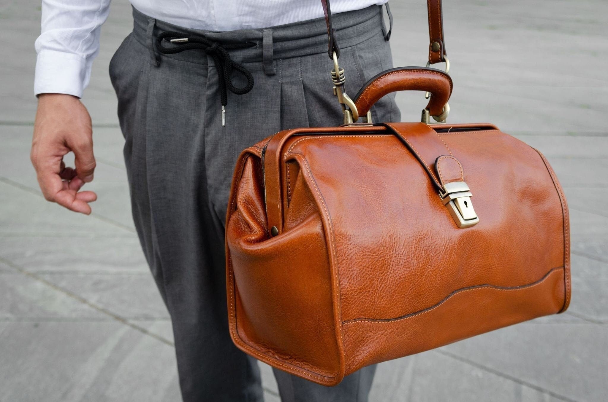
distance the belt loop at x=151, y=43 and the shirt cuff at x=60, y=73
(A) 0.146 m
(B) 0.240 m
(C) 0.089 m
A
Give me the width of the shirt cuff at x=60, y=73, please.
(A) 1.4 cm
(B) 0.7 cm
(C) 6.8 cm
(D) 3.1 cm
C
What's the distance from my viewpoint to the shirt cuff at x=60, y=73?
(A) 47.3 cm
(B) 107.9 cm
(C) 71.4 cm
B
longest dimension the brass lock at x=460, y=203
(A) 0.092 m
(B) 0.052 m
B
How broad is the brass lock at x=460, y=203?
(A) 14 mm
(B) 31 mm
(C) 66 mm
B
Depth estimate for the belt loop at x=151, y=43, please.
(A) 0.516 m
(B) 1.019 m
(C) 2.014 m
B
